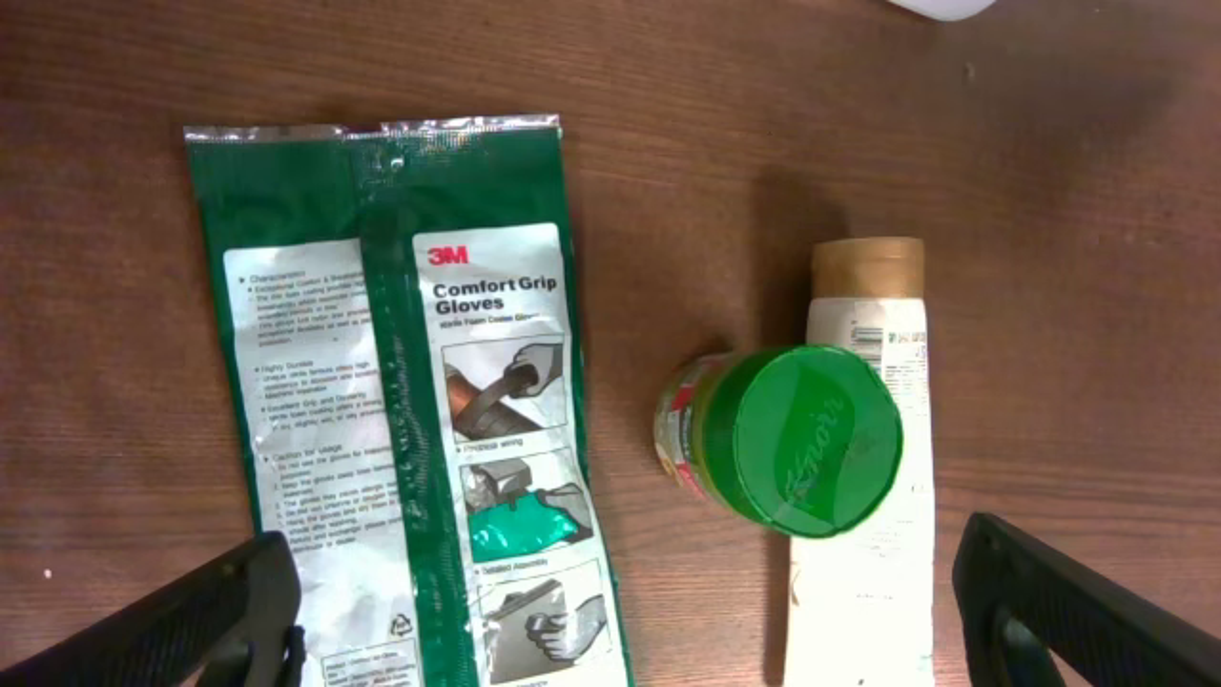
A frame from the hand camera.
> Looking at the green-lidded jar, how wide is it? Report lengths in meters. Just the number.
0.059
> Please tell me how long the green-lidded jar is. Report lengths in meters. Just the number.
0.094
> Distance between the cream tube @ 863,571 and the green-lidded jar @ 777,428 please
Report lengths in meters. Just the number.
0.116
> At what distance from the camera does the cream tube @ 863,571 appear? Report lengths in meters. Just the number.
0.274
